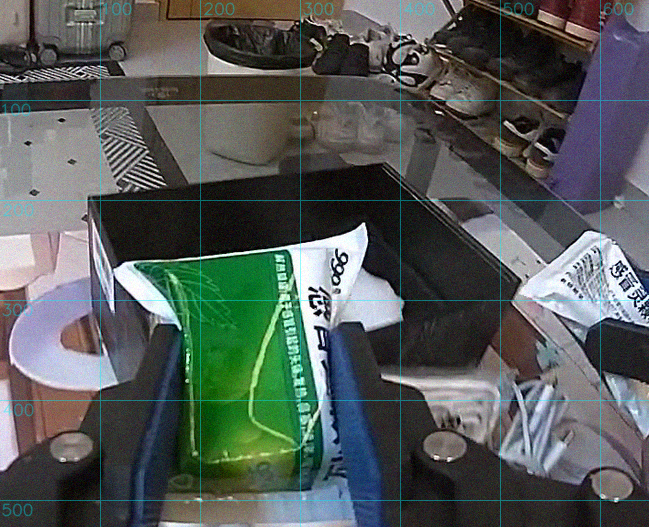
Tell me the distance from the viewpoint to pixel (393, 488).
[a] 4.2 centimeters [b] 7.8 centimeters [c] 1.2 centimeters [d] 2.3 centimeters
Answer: [b] 7.8 centimeters
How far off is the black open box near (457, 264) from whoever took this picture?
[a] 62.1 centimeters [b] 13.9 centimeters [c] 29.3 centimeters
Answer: [c] 29.3 centimeters
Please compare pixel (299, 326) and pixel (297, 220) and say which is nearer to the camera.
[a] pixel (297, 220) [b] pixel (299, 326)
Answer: [b] pixel (299, 326)
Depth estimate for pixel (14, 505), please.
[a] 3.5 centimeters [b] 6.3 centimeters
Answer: [b] 6.3 centimeters
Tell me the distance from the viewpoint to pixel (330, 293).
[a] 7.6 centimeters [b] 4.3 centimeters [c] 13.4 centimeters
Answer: [c] 13.4 centimeters
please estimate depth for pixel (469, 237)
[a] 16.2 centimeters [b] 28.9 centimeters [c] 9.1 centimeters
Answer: [b] 28.9 centimeters
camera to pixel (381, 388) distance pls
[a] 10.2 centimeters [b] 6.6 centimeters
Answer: [a] 10.2 centimeters
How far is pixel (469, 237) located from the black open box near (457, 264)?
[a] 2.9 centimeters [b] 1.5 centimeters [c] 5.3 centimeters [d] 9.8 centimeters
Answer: [b] 1.5 centimeters
